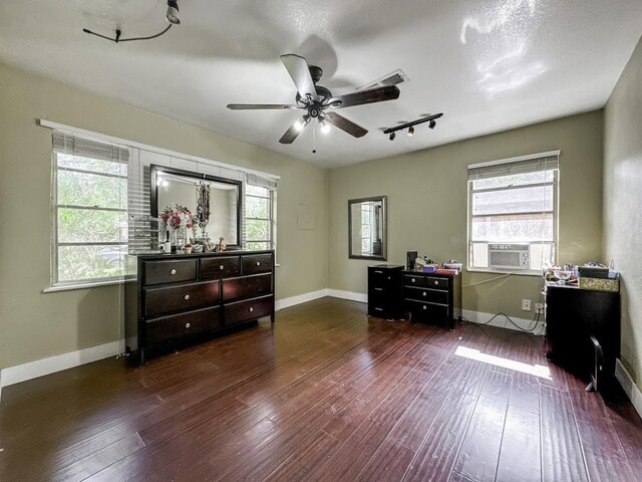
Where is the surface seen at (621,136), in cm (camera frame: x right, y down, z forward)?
(260, -91, 237)

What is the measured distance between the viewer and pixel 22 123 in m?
2.37

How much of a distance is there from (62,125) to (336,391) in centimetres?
339

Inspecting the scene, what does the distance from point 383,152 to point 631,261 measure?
322cm

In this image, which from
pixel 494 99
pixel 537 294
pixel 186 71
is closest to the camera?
pixel 186 71

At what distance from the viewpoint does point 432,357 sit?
9.00 ft

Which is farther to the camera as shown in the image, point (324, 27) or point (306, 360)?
point (306, 360)

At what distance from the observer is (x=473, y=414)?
187cm

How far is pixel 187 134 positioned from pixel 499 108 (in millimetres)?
3652

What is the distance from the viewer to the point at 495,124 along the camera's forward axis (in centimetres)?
338

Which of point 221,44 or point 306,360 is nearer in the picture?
point 221,44

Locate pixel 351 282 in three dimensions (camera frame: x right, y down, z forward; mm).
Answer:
(595, 809, 5320)

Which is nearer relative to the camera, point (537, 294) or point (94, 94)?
point (94, 94)

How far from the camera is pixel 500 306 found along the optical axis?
3.67 metres

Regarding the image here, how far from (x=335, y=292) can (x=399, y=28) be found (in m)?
4.45

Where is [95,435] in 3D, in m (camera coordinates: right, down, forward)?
(-1.39, 1.19, 1.69)

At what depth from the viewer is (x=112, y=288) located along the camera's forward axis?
9.39 ft

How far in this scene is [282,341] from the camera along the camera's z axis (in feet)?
10.5

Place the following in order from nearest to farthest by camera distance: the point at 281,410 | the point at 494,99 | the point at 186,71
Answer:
1. the point at 281,410
2. the point at 186,71
3. the point at 494,99

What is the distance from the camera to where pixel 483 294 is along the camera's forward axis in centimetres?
381

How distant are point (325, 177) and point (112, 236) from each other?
376 cm

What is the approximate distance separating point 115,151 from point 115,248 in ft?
3.35

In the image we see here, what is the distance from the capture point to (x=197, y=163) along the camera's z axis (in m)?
3.55
